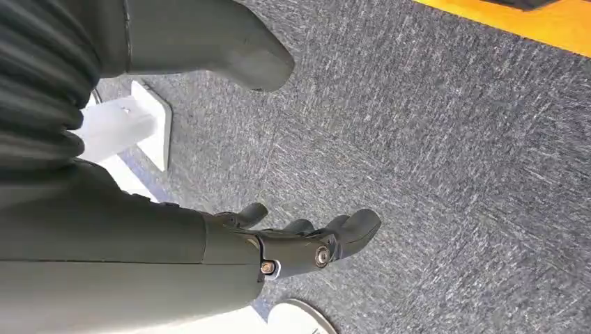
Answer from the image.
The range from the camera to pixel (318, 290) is 0.922 m.
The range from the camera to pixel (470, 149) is 0.544 m.
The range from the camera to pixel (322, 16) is 0.650 m.
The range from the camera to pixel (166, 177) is 1.336 m.
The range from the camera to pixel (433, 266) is 0.657 m.
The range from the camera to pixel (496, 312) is 0.600 m.
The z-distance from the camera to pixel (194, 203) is 1.254 m.
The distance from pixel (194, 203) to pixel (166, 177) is 0.201 m.
